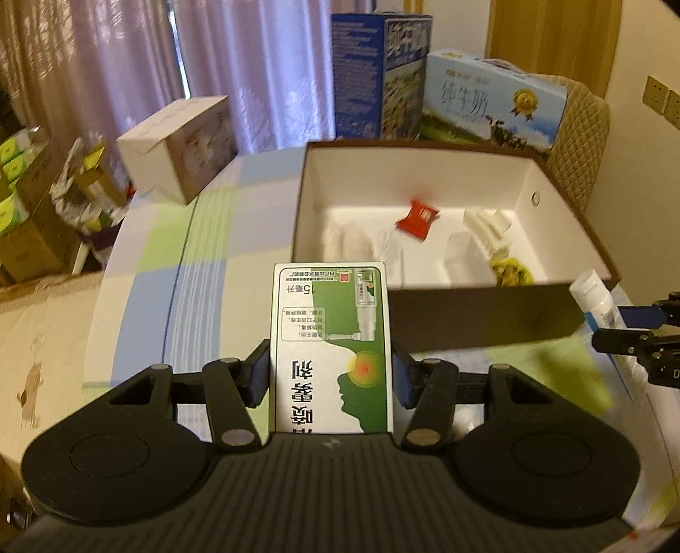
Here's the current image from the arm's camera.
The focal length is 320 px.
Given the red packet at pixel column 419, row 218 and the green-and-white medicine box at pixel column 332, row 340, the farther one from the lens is the red packet.
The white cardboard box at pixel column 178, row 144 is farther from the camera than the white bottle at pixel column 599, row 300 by 26.1 cm.
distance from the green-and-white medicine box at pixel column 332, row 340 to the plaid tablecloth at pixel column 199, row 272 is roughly 32.7 cm
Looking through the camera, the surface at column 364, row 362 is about 13.0 cm away.
